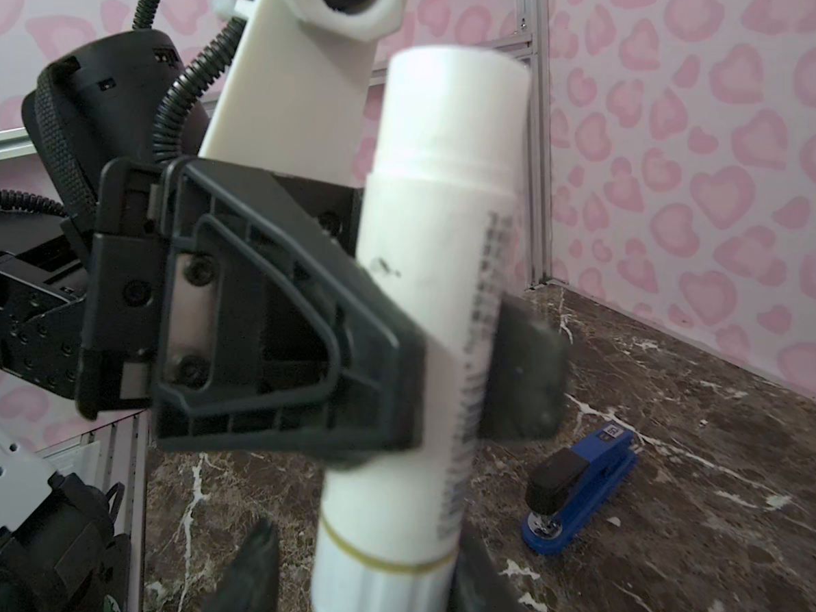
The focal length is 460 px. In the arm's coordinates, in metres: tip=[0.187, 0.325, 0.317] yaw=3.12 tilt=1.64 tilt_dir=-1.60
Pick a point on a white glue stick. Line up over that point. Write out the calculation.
White glue stick: at (437, 296)
Spot straight below the gripper: (351, 507)
Gap right in the picture ≈ 0.021 m
Gap up in the picture ≈ -0.007 m (measured in the arm's xy plane; from this camera angle, the point appears above the landing spot)
Picture right, in the arm's axes = (cos(yaw), sin(yaw)) = (cos(3.12), sin(3.12)) = (-1.000, 0.022)
Picture up, in the arm's axes = (-sin(yaw), cos(yaw)) = (-0.022, -1.000)
Move = gap right · picture right + gap up · picture up = 0.021 · (-1.000, 0.022) + (-0.007) · (-0.022, -1.000) = (-0.021, 0.007) m
New position = tip + move = (0.187, 0.325) + (-0.021, 0.007) = (0.166, 0.332) m
Distance to move = √((-0.021)² + 0.007²) = 0.022 m
Lined up to begin with (within 0.02 m)? 0.022 ≥ 0.02, so no
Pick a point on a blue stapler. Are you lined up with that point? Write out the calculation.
Blue stapler: at (580, 484)
Spot straight below the gripper: (351, 507)
Gap right in the picture ≈ 0.156 m
Gap up in the picture ≈ 0.236 m
Picture right, in the arm's axes = (cos(yaw), sin(yaw)) = (cos(3.12), sin(3.12)) = (-1.000, 0.022)
Picture up, in the arm's axes = (-sin(yaw), cos(yaw)) = (-0.022, -1.000)
Move = gap right · picture right + gap up · picture up = 0.156 · (-1.000, 0.022) + 0.236 · (-0.022, -1.000) = (-0.161, -0.233) m
New position = tip + move = (0.187, 0.325) + (-0.161, -0.233) = (0.026, 0.092) m
Distance to move = √((-0.161)² + (-0.233)²) = 0.283 m
Lined up (within 0.02 m)? 0.283 ≥ 0.02, so no
